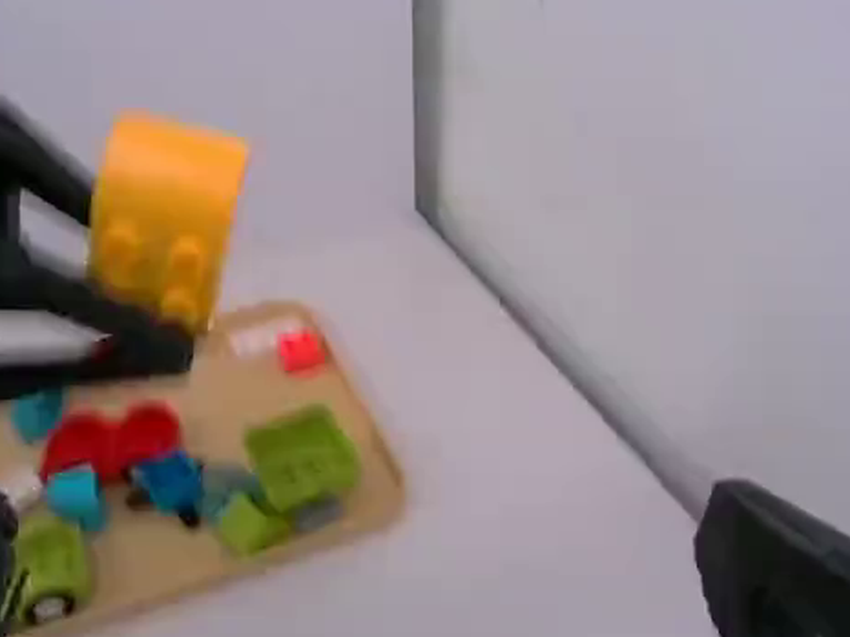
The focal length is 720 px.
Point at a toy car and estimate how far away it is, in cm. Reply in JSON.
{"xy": [51, 555], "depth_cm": 44.0}
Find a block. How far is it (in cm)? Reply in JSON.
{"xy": [72, 490], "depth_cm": 47.4}
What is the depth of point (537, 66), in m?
0.588
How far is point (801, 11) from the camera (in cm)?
35.2
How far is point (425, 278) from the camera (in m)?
0.736
